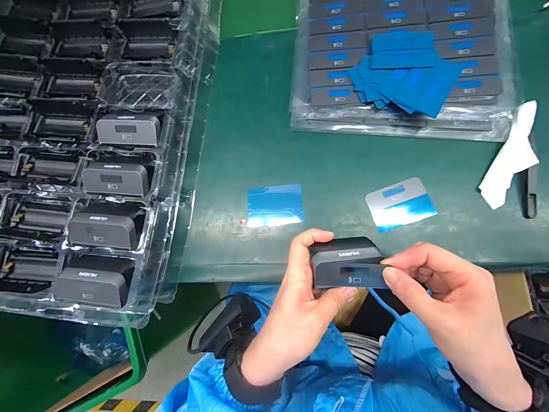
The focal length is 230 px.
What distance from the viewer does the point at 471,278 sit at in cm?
18.0

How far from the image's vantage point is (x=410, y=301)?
19.0cm

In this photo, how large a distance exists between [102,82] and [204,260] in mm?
269

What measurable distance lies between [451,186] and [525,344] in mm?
163

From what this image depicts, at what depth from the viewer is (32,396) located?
0.655 metres

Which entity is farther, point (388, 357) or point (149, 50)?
point (388, 357)

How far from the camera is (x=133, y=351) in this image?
1.447 feet

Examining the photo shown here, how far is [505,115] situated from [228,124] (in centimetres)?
34.3

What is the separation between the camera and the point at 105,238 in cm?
25.4

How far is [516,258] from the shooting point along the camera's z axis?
263 mm

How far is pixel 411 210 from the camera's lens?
28.3cm

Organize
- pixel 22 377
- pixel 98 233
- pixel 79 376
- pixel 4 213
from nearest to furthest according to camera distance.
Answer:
pixel 98 233, pixel 4 213, pixel 22 377, pixel 79 376

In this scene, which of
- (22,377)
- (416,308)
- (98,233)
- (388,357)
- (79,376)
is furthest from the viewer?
(79,376)

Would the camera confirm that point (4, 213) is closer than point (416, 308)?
No

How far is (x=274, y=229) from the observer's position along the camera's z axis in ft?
0.989

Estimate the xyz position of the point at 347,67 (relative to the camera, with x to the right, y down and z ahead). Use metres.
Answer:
(0.093, -0.176, 0.299)

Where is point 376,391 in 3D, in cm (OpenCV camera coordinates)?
(9.9, 18.0, 22.8)

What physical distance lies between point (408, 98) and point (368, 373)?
0.371 m

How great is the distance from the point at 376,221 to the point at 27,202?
0.428 metres

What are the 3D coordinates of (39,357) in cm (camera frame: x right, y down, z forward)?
(-67.1, 43.4, 67.1)

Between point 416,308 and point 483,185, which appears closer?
point 416,308

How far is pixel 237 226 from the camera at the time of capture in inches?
12.03

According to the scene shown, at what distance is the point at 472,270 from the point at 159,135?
32.7cm
